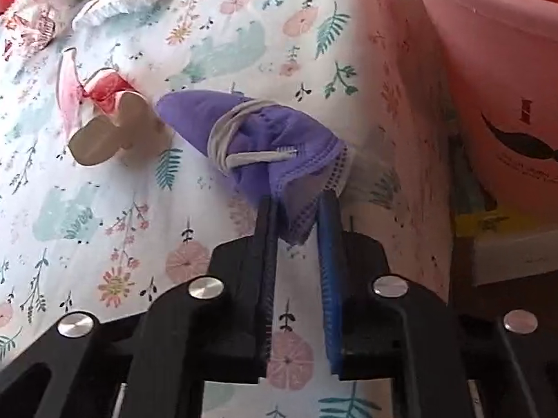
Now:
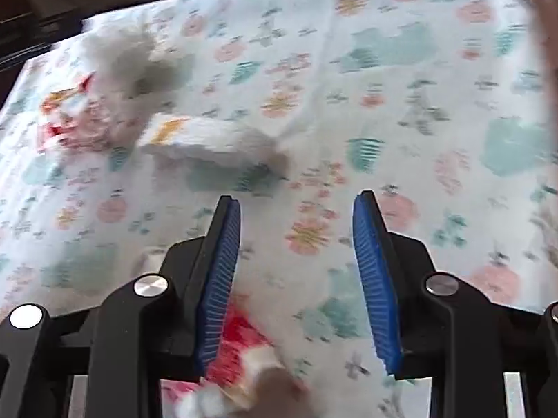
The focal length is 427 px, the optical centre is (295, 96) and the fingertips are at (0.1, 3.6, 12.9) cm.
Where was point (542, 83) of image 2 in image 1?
out of view
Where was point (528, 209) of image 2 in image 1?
out of view
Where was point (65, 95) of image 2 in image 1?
[22, 6]
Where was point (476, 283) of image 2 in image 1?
[290, 22]
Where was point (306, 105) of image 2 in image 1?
out of view
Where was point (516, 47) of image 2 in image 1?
out of view
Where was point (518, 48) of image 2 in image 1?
out of view
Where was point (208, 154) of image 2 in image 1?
[116, 7]
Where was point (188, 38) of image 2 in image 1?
out of view
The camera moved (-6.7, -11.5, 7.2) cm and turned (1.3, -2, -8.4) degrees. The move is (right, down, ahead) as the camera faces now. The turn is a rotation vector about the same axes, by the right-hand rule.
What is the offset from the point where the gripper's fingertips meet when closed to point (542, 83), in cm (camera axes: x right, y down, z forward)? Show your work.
Match in image 1: out of view, so can't triangulate
Depth by eye: about 20.0 cm
Right of the camera: about 13.2 cm
Down from the camera: about -0.7 cm
From the fingertips = (right, down, depth) - fingertips = (13.2, -0.7, 20.0) - (0.1, 3.6, 12.9) = (13.1, -4.3, 7.1) cm
Would the fingertips close on that exact spot? no
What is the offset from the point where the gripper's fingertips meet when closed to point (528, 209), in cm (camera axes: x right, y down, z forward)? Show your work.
Match in image 1: out of view, so can't triangulate
Depth by eye: about 16.4 cm
Right of the camera: about 10.3 cm
Down from the camera: about 5.0 cm
From the fingertips = (right, down, depth) - fingertips = (10.3, 5.0, 16.4) - (0.1, 3.6, 12.9) = (10.2, 1.4, 3.5) cm
Would the fingertips close on that exact spot? no
